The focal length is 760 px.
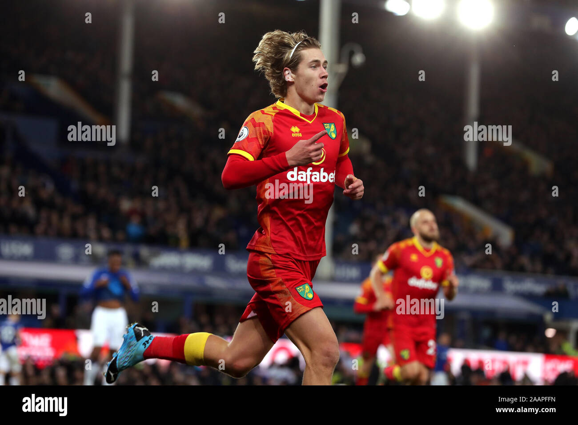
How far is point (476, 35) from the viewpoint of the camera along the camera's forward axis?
25.8 metres

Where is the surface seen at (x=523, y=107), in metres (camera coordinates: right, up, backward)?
(10.37, 4.64, -33.69)

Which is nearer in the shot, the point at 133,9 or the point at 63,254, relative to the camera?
the point at 63,254

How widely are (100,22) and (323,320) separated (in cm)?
2836

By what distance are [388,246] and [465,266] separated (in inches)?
99.5

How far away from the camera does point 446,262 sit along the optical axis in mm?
8297

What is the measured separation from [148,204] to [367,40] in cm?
1827

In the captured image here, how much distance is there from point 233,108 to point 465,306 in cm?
1167

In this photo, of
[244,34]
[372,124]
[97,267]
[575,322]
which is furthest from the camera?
[244,34]

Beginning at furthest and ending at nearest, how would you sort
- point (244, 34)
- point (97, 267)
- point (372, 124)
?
point (244, 34) → point (372, 124) → point (97, 267)

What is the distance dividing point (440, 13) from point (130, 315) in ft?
33.5

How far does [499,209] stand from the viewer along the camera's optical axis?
84.3 ft

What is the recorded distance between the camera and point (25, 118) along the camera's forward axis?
22375 millimetres

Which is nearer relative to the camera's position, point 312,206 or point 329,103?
point 312,206

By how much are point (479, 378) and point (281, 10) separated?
72.2 ft

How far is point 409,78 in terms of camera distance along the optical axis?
34.8 meters

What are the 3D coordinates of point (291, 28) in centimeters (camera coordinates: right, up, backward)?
(12, 756, -3130)

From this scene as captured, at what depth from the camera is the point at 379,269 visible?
27.8ft

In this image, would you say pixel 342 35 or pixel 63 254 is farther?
pixel 342 35

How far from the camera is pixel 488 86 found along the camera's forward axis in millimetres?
35719

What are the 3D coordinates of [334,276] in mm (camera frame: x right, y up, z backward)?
(1106, -1560, -18531)

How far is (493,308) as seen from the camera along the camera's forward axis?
1923 cm

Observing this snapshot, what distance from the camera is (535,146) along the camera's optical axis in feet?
103
